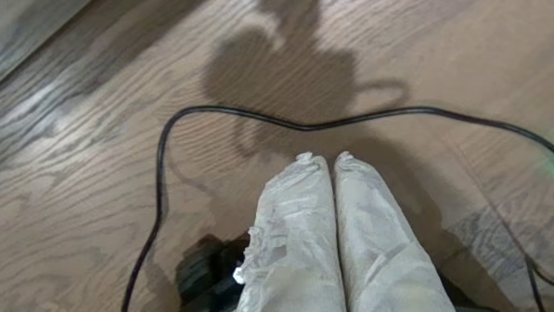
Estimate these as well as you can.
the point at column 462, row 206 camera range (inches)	33.2
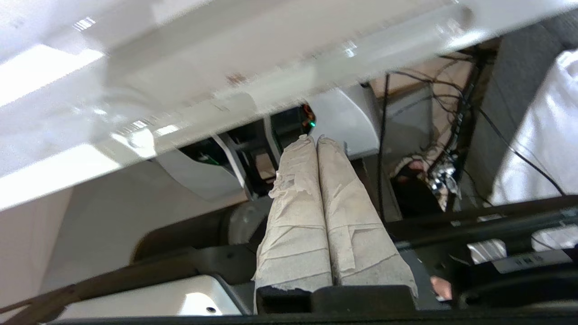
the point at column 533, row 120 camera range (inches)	23.1
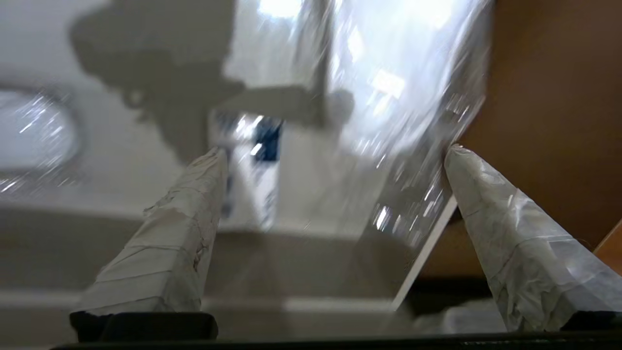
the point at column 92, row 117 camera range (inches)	15.4
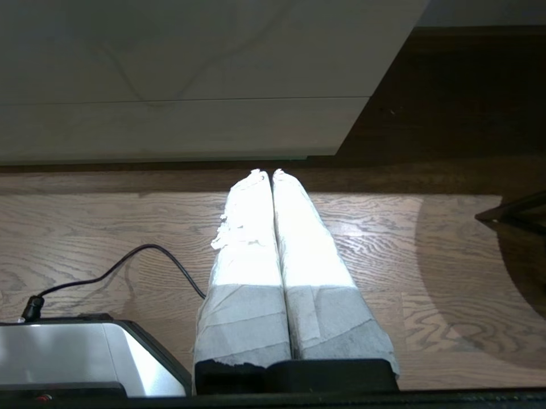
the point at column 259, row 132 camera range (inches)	27.6
